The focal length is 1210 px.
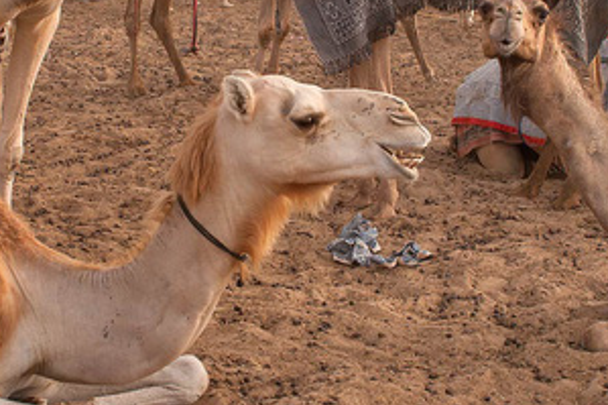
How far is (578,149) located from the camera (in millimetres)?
4710

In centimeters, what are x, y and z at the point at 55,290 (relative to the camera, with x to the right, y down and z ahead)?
(-71, 25, 346)

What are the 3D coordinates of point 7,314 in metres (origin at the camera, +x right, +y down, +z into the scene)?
(-0.82, 0.31, 3.36)

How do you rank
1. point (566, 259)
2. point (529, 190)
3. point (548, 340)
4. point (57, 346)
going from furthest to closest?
1. point (529, 190)
2. point (566, 259)
3. point (548, 340)
4. point (57, 346)

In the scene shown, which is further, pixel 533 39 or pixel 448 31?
pixel 448 31

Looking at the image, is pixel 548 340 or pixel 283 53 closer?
pixel 548 340

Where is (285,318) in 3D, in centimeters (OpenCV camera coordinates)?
(-7, 45, 479)

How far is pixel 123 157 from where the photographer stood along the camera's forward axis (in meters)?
7.19

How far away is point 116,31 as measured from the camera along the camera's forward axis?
12206mm

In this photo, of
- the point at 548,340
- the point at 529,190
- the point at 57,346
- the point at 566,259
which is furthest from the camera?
the point at 529,190

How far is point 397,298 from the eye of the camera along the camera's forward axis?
5106 mm

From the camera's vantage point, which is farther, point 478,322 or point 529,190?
point 529,190

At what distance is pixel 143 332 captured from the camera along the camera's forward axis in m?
3.45

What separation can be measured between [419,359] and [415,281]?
868 mm

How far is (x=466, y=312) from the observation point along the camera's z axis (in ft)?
16.3

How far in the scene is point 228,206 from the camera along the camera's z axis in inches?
135

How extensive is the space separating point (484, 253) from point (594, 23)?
4.86 feet

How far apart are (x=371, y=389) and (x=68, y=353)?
1.10 meters

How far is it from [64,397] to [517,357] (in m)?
1.68

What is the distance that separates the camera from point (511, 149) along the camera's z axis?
23.3 ft

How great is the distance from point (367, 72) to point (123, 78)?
14.2 ft

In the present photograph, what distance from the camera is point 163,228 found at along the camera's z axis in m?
3.51

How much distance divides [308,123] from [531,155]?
410 centimetres
